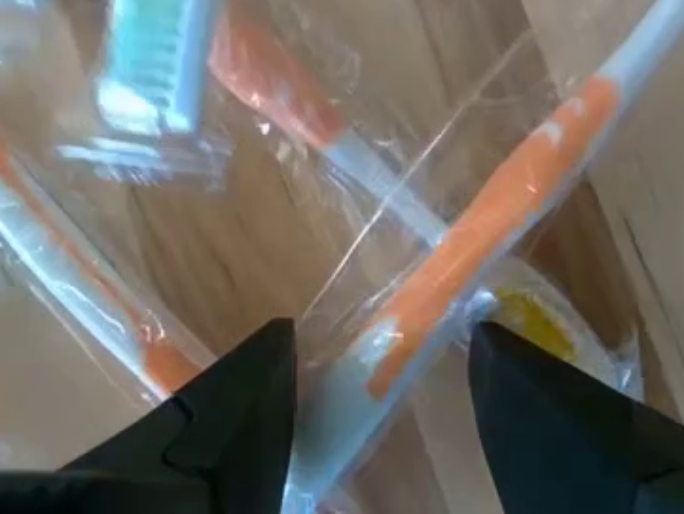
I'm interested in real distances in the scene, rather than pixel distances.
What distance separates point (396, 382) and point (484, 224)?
0.102ft

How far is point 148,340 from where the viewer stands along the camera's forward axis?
12.6 cm

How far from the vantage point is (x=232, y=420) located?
0.226 feet

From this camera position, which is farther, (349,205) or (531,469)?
(349,205)

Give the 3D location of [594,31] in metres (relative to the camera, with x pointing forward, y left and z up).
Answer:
(0.110, -0.045, 0.041)

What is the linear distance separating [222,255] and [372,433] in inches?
1.85

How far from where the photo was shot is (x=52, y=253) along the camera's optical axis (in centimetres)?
12.9

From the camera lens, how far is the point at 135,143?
0.130 meters

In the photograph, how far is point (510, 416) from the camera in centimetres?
8.7

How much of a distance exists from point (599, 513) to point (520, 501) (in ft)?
0.069

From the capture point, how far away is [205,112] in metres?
0.126

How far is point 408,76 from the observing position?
0.118m

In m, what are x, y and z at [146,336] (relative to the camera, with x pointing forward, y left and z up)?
(0.126, 0.040, -0.016)

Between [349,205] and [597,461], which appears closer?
[597,461]

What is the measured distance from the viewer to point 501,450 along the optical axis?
0.091 meters

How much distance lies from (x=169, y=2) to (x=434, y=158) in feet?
0.193

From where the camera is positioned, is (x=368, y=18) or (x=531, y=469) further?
(x=368, y=18)

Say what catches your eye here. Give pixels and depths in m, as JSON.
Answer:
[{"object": "orange-and-white toothbrush", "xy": [499, 209], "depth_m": 0.104}]
